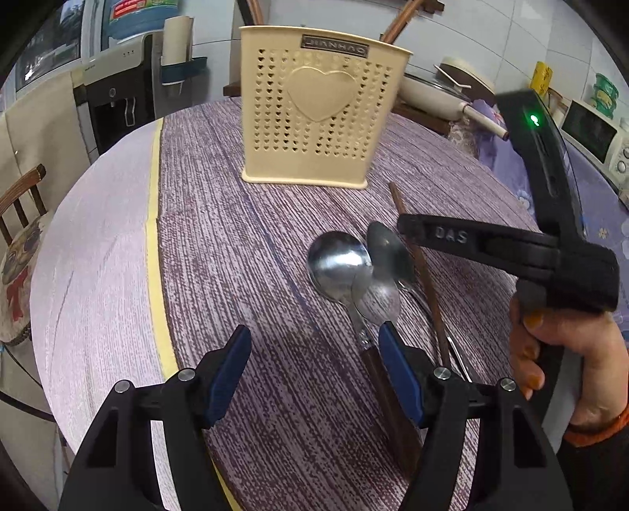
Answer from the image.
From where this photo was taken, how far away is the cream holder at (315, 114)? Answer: 0.177 m
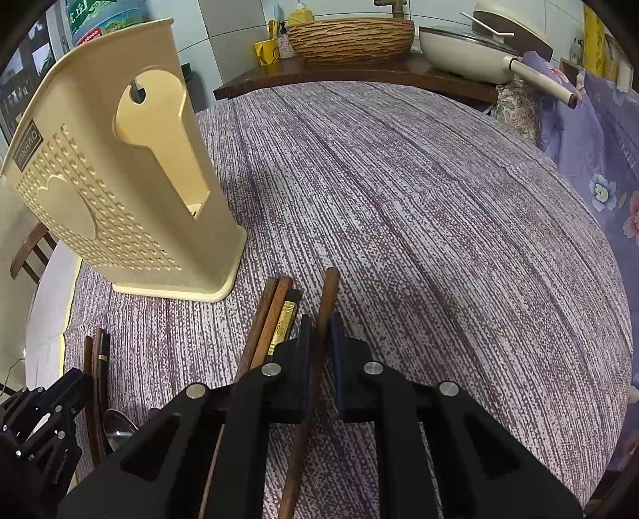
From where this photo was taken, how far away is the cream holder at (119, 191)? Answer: 0.070 m
